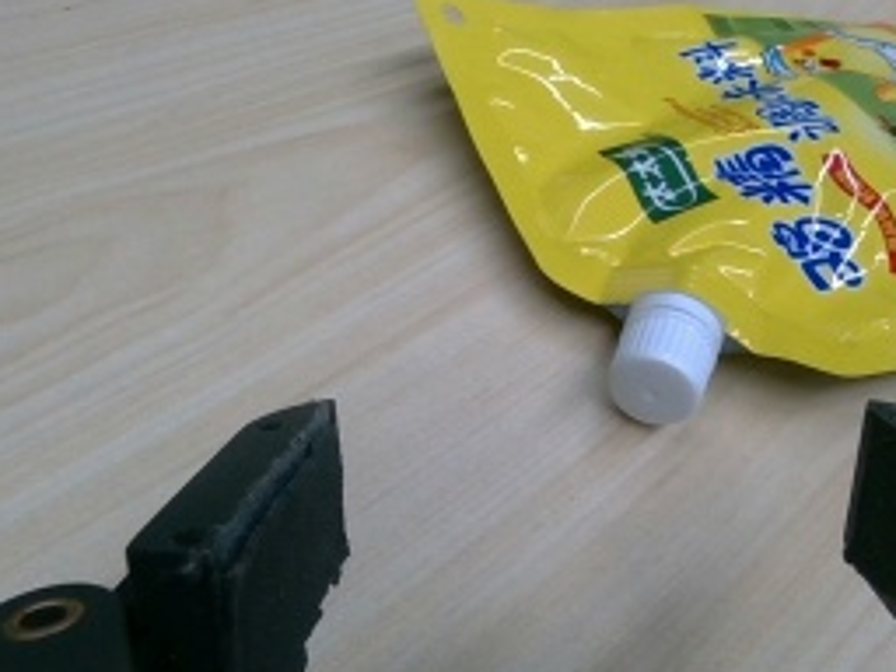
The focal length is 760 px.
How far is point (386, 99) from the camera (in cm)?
21.9
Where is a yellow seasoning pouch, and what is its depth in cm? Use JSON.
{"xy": [782, 183], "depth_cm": 19.6}
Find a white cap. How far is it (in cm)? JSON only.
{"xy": [670, 351], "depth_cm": 15.0}
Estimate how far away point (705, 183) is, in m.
0.20
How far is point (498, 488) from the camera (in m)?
0.15
